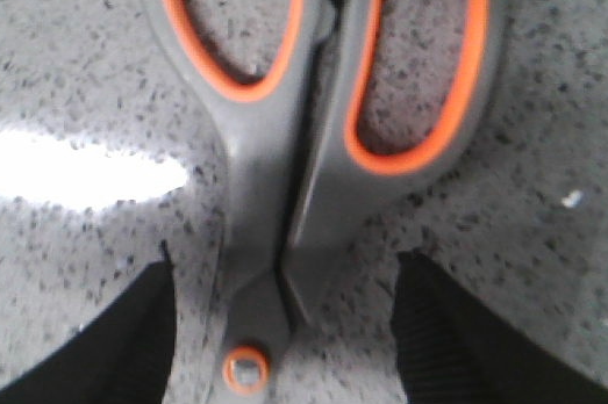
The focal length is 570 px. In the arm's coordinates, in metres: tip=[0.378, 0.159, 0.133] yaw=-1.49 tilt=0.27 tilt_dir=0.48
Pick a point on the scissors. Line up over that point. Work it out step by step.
Scissors: at (293, 216)
Spot straight below the gripper: (297, 281)
Offset right in the picture ≈ 0.000 m
Offset up in the picture ≈ 0.015 m
Picture right, in the arm's axes = (cos(yaw), sin(yaw)) = (cos(-1.49), sin(-1.49)) = (0.081, -0.997)
Picture up, in the arm's axes = (-sin(yaw), cos(yaw)) = (0.997, 0.081)
Move = offset right × picture right + offset up × picture up = 0.000 × (0.081, -0.997) + 0.015 × (0.997, 0.081) = (0.015, 0.001) m
New position = tip + move = (0.378, 0.159) + (0.015, 0.001) = (0.393, 0.160) m
Length of the move = √(0.015² + 0.001²) = 0.015 m
Already lined up (within 0.02 m)? 0.015 < 0.02, so yes
